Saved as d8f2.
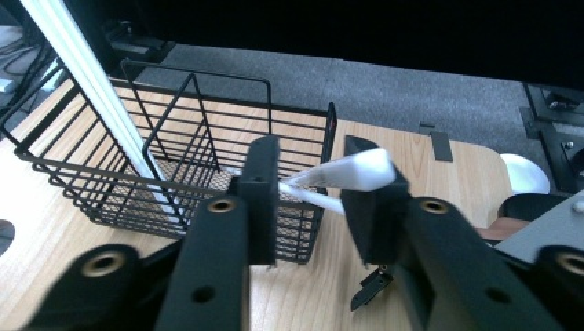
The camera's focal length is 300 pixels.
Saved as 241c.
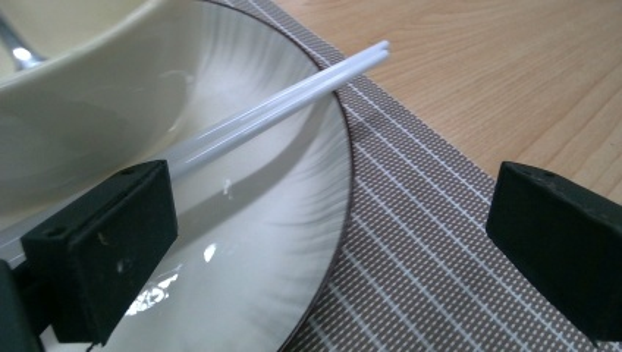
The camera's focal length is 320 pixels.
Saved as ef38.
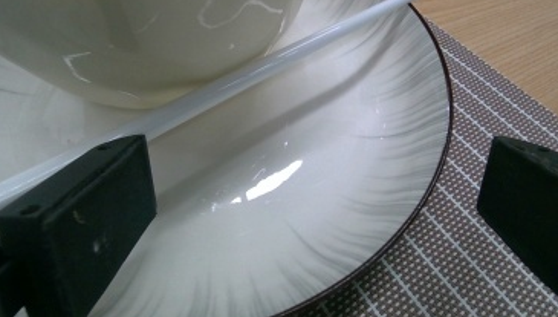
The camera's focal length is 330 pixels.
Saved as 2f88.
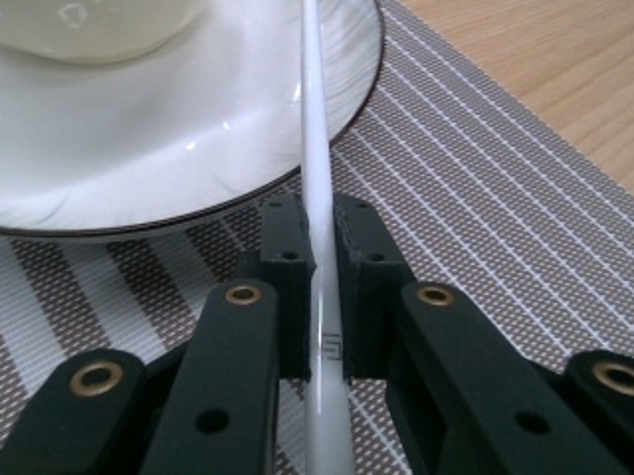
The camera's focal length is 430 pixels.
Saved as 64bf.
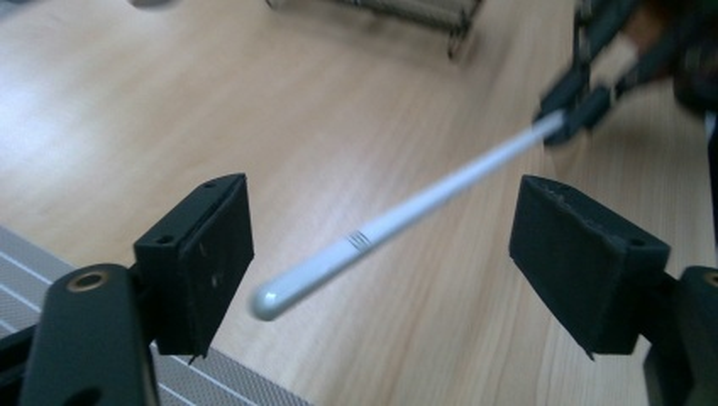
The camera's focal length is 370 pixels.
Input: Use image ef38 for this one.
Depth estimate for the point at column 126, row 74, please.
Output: Depth: 0.09 metres.
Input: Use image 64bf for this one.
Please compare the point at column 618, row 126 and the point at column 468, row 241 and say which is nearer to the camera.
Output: That's the point at column 468, row 241.
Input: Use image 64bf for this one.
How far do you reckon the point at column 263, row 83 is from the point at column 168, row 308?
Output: It comes to 0.26 metres.
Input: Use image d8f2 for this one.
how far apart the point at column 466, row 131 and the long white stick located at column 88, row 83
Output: Straight line: 1.32 metres.
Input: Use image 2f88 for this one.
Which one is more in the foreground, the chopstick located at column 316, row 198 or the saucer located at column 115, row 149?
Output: Closer: the chopstick
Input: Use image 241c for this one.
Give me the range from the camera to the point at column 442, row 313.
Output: About 0.11 metres.
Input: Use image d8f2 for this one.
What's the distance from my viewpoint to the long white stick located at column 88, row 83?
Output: The long white stick located at column 88, row 83 sits about 0.22 metres away.
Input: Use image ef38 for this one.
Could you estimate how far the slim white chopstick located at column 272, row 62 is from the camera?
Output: About 0.14 metres.
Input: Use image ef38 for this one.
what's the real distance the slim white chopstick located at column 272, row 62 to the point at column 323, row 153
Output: Straight line: 0.05 metres.
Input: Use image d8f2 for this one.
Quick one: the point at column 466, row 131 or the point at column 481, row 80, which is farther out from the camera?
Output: That would be the point at column 481, row 80.
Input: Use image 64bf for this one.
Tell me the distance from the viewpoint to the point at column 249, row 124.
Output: Maybe 0.28 metres.
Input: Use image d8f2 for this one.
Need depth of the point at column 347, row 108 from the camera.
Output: Depth: 1.27 metres.
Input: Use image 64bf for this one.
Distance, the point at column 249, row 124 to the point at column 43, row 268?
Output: approx 0.15 metres
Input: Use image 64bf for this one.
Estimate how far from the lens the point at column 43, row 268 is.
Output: Roughly 0.20 metres.
